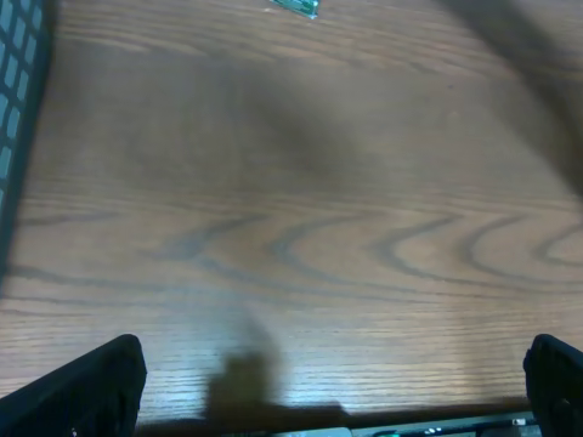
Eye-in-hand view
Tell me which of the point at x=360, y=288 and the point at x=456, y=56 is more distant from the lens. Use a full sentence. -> Seen from the camera, of the point at x=360, y=288 and the point at x=456, y=56 the further one is the point at x=456, y=56.
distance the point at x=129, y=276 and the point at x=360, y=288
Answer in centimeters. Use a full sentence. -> The vector from the point at x=129, y=276 to the point at x=360, y=288 has a length of 22.8cm.
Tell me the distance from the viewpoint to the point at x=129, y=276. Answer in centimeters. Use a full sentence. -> Judging by eye, the point at x=129, y=276 is 39.3cm from the camera.
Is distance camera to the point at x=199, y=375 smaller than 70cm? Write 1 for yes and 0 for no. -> 1
